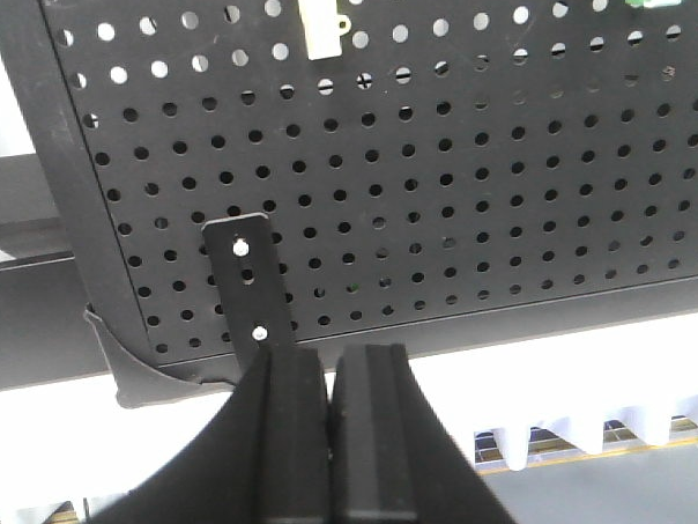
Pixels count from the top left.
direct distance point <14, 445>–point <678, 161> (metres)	0.342
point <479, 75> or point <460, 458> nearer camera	point <460, 458>
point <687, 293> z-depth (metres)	0.298
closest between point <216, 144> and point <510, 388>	point <216, 144>
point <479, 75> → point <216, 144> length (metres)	0.113
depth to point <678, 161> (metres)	0.264
